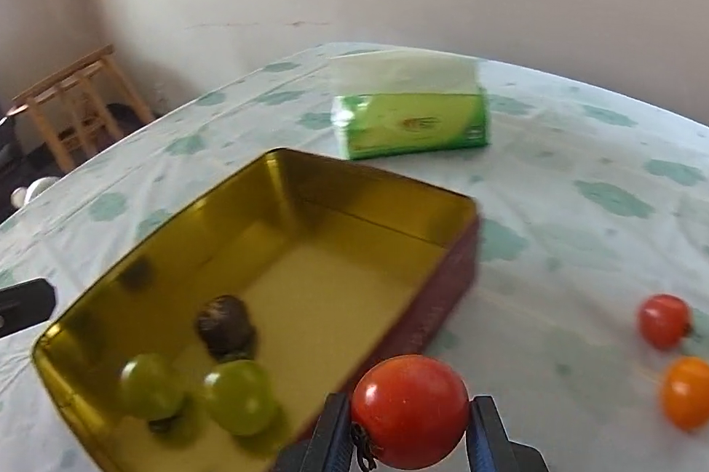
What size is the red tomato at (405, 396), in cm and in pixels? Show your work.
Physical size ≈ 2.9 cm
Edges: (386, 360), (440, 461)
Size in pixels = √((440 - 386)² + (461 - 360)²) = 115 px
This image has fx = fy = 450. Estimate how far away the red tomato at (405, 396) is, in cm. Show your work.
Distance = focal length · physical size / size in pixels = 450 · 2.9 / 115 = 11.3 cm
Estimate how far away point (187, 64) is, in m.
1.511
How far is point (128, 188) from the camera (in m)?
0.401
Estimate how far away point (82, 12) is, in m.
1.830
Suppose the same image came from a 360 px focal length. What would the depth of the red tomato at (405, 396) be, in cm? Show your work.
Distance = focal length · physical size / size in pixels = 360 · 2.9 / 115 = 9.1 cm
